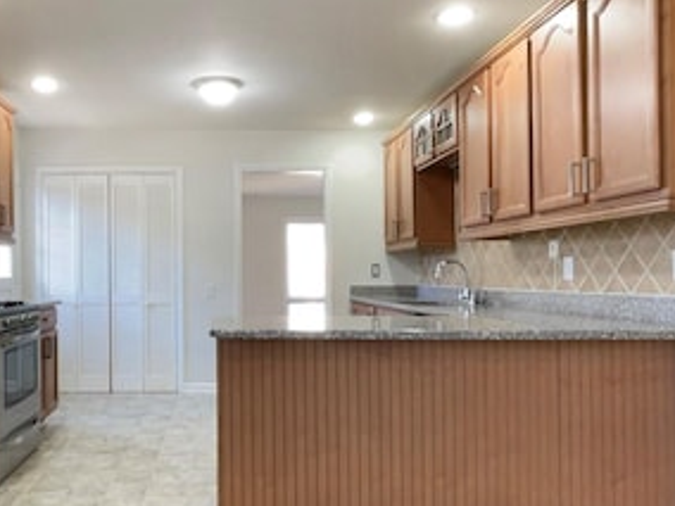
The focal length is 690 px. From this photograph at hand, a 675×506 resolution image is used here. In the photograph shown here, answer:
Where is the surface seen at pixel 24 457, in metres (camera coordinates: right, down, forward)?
(-1.77, 1.16, 3.68)

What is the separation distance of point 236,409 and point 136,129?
12.8ft

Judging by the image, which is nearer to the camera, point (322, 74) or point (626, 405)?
point (626, 405)

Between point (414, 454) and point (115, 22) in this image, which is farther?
point (115, 22)

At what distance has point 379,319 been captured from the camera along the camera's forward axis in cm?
290

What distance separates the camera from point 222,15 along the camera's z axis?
3.18 m

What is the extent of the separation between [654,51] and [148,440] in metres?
3.41

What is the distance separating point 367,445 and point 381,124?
392 centimetres

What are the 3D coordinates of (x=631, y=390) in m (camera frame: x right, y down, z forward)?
(0.99, 0.48, 2.69)

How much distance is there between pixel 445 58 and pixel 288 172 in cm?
234

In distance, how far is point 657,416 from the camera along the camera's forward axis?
107 inches

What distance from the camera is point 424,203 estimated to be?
5191 millimetres

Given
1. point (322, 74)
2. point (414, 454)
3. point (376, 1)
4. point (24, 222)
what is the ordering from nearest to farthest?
point (414, 454) < point (376, 1) < point (322, 74) < point (24, 222)

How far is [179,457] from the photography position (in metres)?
3.93

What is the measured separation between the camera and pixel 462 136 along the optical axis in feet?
13.6

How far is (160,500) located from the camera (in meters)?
3.21

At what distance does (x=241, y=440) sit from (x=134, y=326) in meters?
3.65

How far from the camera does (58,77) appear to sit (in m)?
4.02

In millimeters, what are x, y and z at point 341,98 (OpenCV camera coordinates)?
(-4, -1115, 5001)

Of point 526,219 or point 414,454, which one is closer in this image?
point 414,454

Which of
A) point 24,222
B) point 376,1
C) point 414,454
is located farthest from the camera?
point 24,222

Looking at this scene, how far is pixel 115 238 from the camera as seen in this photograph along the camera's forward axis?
576 cm

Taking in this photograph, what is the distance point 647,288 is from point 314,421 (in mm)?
1459
